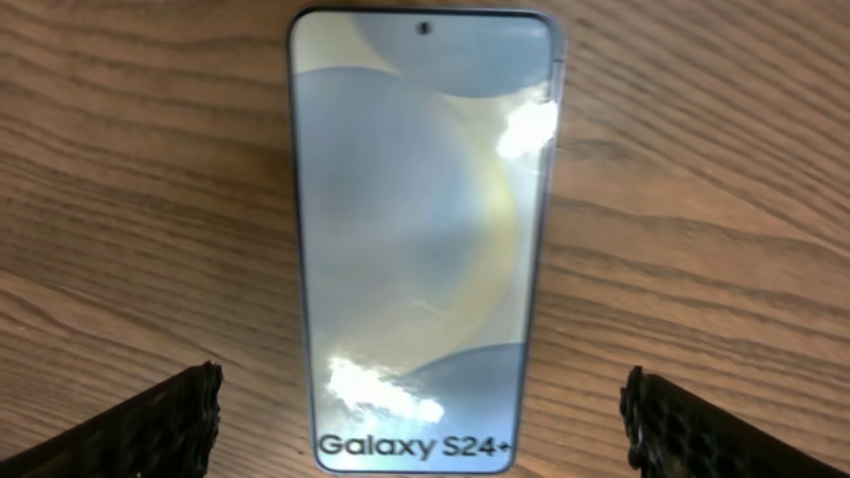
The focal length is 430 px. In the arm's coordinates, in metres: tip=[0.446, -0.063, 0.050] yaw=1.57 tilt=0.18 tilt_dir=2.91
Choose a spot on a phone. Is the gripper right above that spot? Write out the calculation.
Phone: pixel (419, 226)
Going straight down, the gripper lands at: (417, 305)
Offset right in the picture ≈ 0.000 m
Offset up in the picture ≈ 0.026 m
Picture right, in the arm's axes = (cos(yaw), sin(yaw)) = (cos(1.57), sin(1.57)) = (0.001, 1.000)
Picture up, in the arm's axes = (-sin(yaw), cos(yaw)) = (-1.000, 0.001)
Move = offset right × picture right + offset up × picture up = 0.000 × (0.001, 1.000) + 0.026 × (-1.000, 0.001) = (-0.026, 0.000) m
New position = tip + move = (0.446, -0.063) + (-0.026, 0.000) = (0.420, -0.063) m
Distance to move = √((-0.026)² + 0.000²) = 0.026 m
Lined up (within 0.02 m)? 0.026 ≥ 0.02, so no
